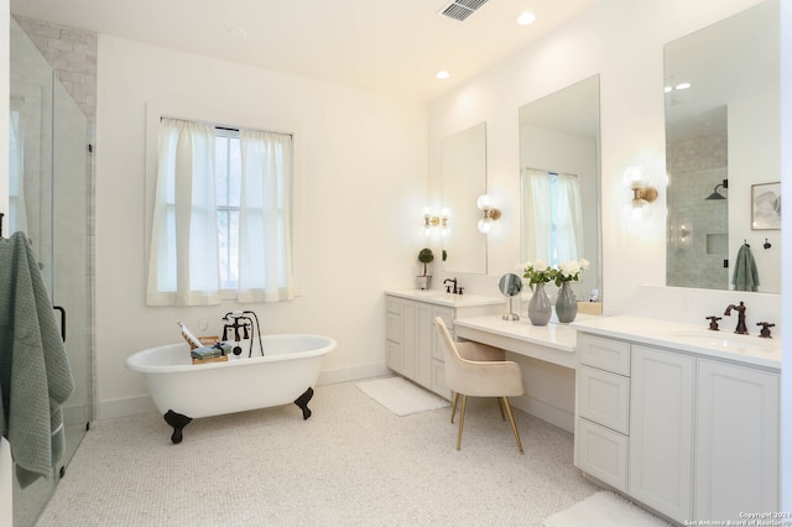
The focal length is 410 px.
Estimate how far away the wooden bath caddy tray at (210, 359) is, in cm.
302.7
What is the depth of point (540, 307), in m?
3.098
